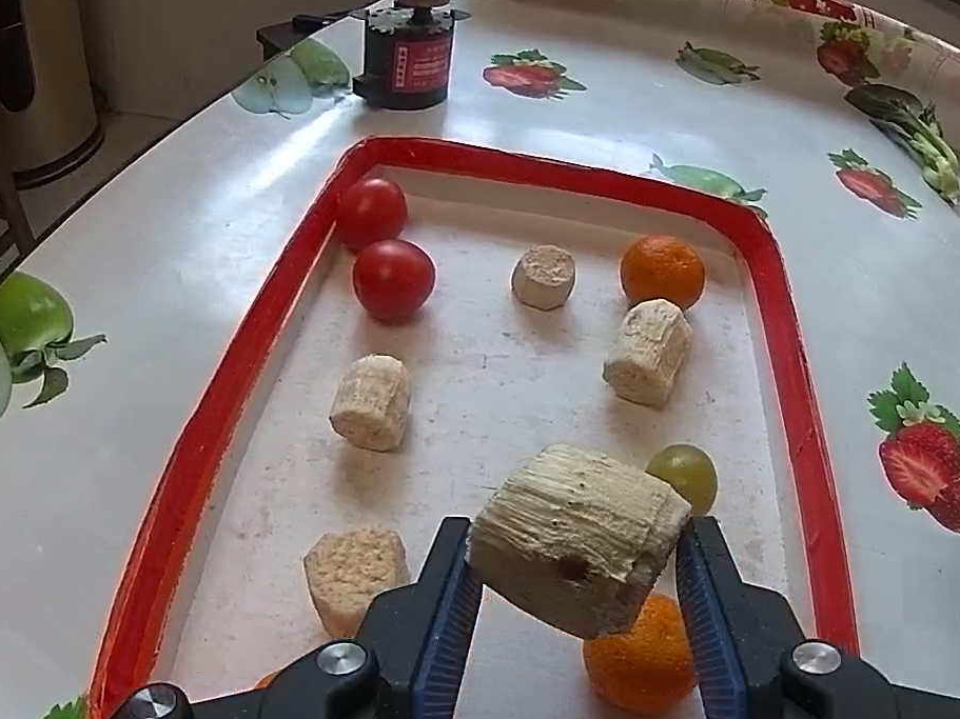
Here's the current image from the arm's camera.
The distance between the lens and the green plum-like fruit at <682, 463> is eight inches.
Seen from the camera, the large red tomato at <389, 273> lies at a depth of nine inches.
